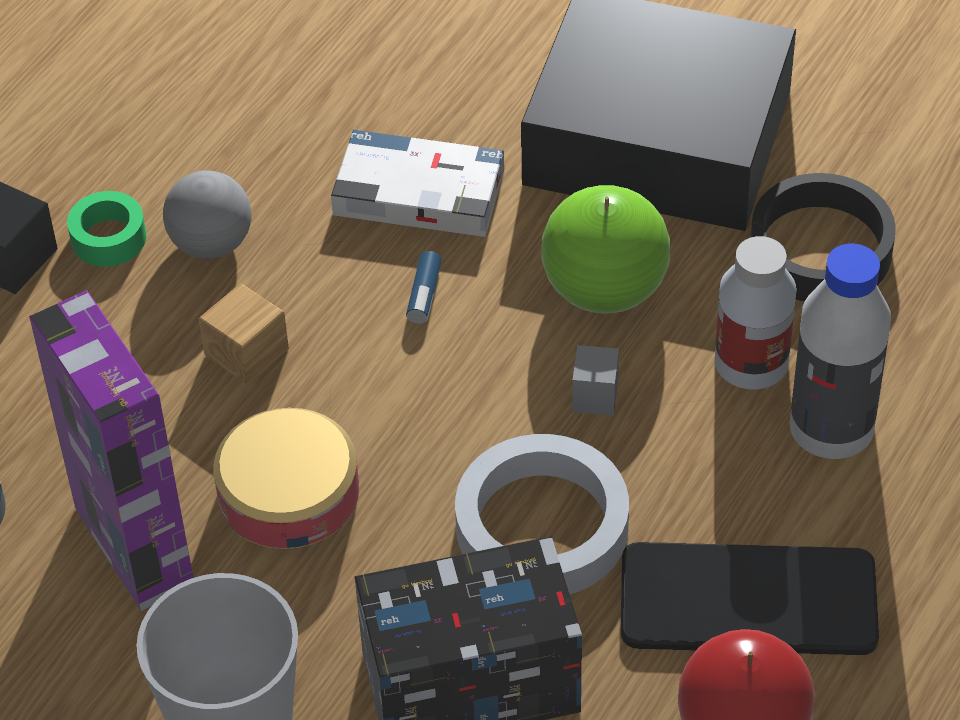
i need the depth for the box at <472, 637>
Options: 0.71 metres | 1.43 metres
1.43 metres
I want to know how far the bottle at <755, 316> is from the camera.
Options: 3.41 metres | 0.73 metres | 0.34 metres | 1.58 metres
1.58 metres
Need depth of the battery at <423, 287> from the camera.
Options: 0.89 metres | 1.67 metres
1.67 metres
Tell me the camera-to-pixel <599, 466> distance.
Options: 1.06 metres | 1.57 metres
1.57 metres
